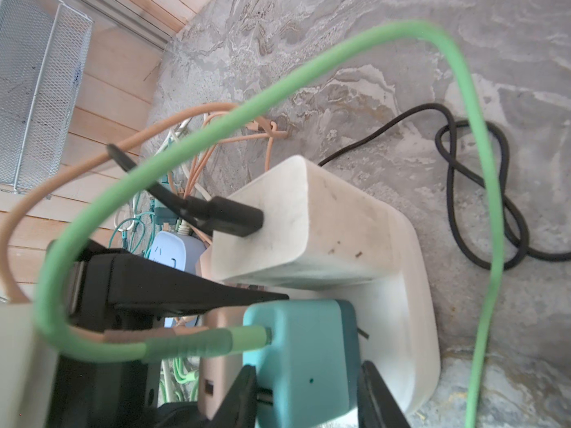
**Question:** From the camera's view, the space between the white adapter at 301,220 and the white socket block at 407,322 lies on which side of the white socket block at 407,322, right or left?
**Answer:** left

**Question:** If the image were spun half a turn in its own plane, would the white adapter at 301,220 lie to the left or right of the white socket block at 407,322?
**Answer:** right

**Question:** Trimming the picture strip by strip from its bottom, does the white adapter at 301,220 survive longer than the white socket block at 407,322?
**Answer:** yes

